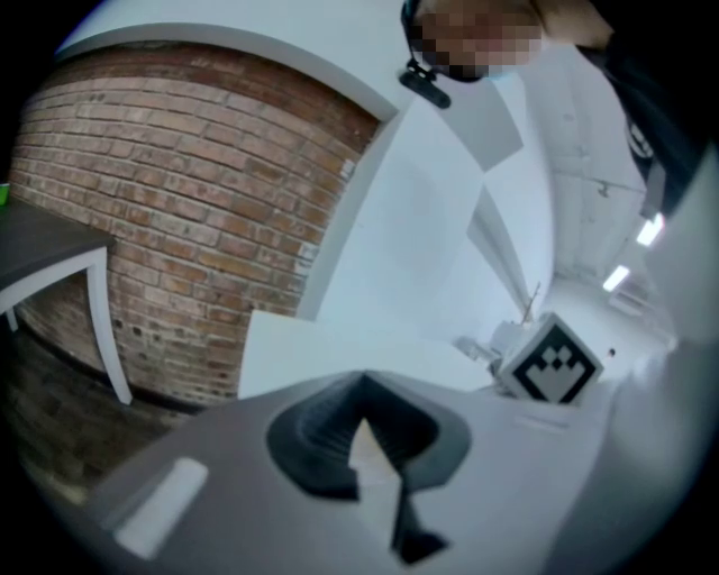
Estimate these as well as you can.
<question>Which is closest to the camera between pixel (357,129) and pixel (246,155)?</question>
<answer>Closer: pixel (246,155)</answer>
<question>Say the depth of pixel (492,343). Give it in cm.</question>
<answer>Approximately 111.1cm.</answer>
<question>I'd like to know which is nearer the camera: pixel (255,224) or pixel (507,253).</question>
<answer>Going with pixel (255,224).</answer>
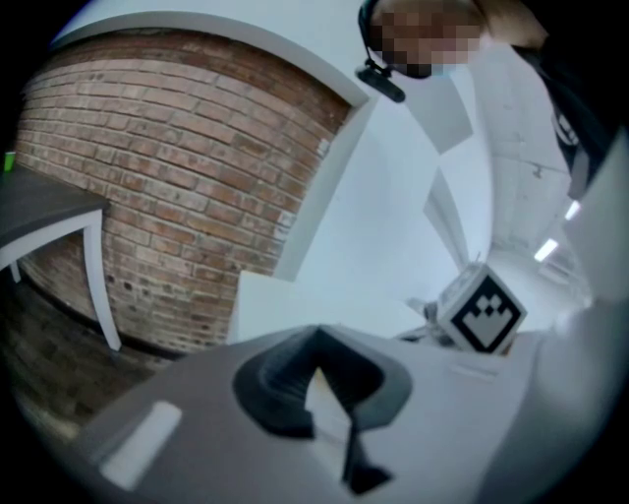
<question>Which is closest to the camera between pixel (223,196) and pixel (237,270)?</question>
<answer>Closer: pixel (223,196)</answer>
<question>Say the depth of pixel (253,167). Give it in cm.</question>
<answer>Approximately 42.5cm.</answer>
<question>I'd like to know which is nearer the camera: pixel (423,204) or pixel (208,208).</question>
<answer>Going with pixel (208,208).</answer>
